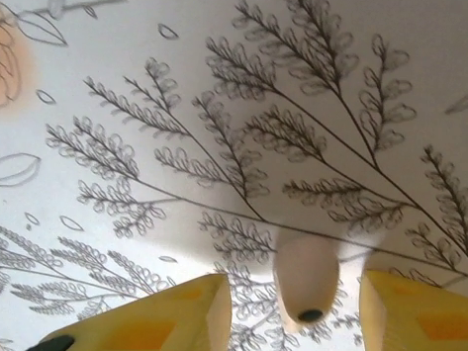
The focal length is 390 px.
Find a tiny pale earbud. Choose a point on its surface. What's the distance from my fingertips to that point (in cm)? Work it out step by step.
Where the fingertips would meet: pixel (295, 290), depth ~ 9.3 cm
Tiny pale earbud: pixel (308, 282), depth ~ 8.4 cm
Forward = object depth - fingertip depth = 8.4 - 9.3 = -0.9 cm
Right of the fingertips ~ 0.3 cm
Down from the fingertips ~ -0.5 cm
Straight-line distance = sqrt(forward**2 + right**2 + down**2) = sqrt((-0.9)**2 + 0.3**2 + (-0.5)**2) = 1.1 cm
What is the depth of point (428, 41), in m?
0.068
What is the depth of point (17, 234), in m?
0.114
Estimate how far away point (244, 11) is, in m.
0.073
